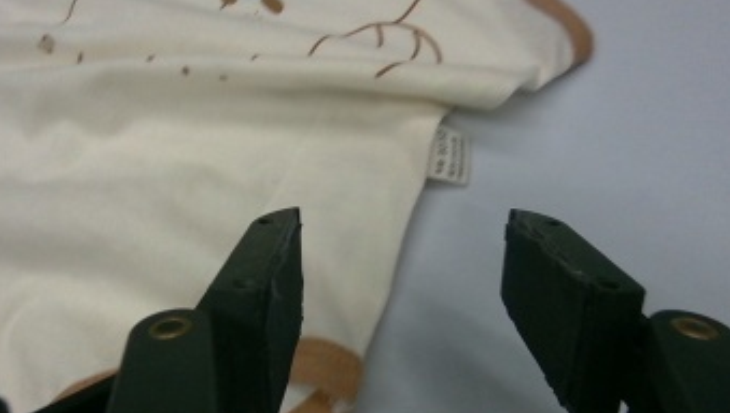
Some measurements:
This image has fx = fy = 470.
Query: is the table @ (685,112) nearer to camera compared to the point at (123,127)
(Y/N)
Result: Y
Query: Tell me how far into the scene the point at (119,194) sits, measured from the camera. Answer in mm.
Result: About 189 millimeters
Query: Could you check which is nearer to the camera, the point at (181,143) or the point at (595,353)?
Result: The point at (595,353)
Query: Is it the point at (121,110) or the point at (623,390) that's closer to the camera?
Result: The point at (623,390)
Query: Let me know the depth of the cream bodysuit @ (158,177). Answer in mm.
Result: About 192 millimeters
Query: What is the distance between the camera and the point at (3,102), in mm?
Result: About 211 millimeters
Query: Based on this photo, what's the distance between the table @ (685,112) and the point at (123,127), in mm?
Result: About 226 millimeters
